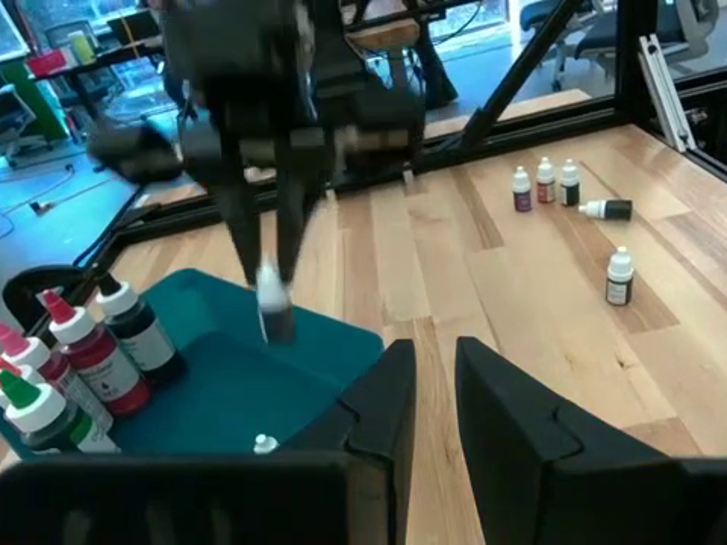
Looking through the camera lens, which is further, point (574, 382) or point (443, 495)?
point (574, 382)

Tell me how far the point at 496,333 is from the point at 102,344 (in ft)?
1.001

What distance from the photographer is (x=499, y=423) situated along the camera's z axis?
0.241 ft

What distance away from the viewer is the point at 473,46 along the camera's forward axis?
352.9 centimetres

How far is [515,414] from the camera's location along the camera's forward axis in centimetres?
6.9

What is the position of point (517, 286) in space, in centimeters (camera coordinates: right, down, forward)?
(13.6, 1.3, 42.5)

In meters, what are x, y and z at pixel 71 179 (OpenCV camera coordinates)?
(-2.368, -0.758, 4.122)

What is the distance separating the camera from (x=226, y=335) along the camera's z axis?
0.474 meters

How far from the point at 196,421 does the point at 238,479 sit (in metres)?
0.389

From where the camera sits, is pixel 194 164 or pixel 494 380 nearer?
pixel 494 380

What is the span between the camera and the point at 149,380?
0.427 m

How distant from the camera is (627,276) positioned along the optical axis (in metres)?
0.358

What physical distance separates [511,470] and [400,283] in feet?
1.332

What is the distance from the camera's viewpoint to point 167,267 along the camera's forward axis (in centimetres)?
62.7

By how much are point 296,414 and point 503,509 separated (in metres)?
0.314

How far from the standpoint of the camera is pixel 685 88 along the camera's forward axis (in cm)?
63.4

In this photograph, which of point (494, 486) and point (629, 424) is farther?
point (629, 424)
